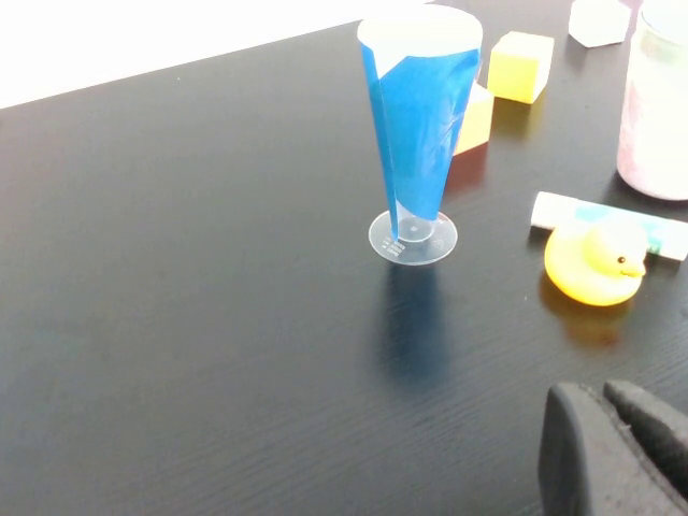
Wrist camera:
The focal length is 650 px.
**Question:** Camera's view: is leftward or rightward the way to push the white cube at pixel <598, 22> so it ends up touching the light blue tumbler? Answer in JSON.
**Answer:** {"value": "leftward"}

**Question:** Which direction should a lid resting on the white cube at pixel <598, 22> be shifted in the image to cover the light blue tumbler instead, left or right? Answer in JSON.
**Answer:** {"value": "left"}

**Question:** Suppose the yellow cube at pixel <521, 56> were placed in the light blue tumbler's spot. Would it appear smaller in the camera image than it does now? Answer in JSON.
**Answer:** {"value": "no"}

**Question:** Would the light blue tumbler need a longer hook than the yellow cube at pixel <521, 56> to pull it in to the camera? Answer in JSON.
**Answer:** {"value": "no"}

